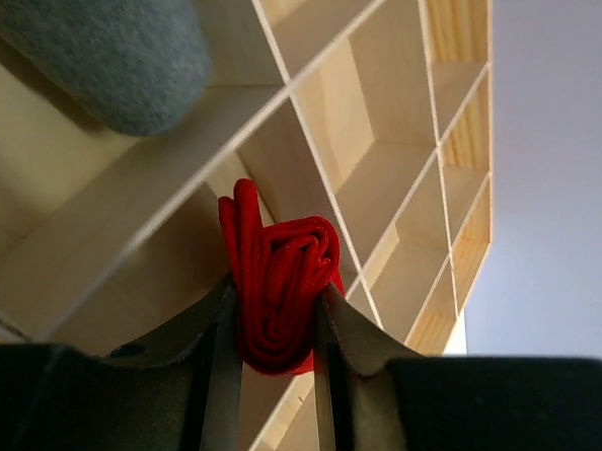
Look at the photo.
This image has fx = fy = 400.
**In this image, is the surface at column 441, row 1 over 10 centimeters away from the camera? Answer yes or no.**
Yes.

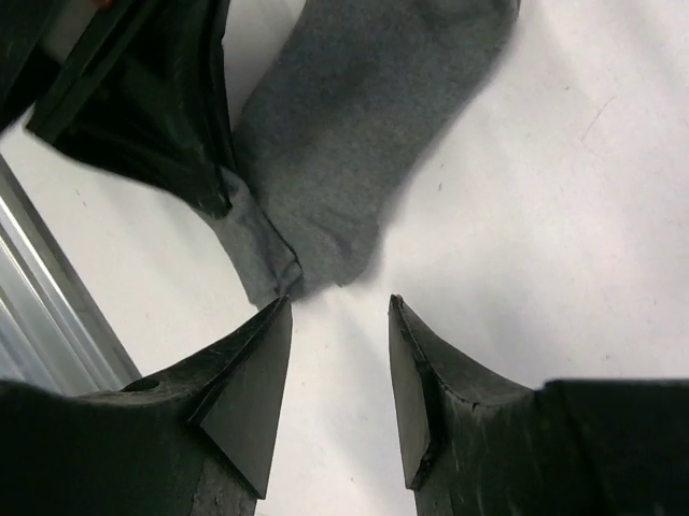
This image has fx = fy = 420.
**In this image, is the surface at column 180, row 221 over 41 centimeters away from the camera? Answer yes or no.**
No.

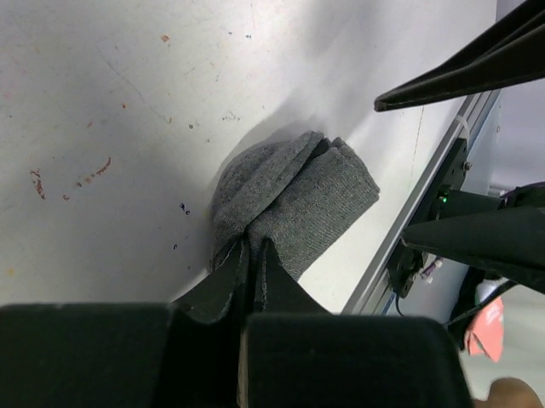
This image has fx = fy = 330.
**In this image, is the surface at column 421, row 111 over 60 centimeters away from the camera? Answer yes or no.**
No.

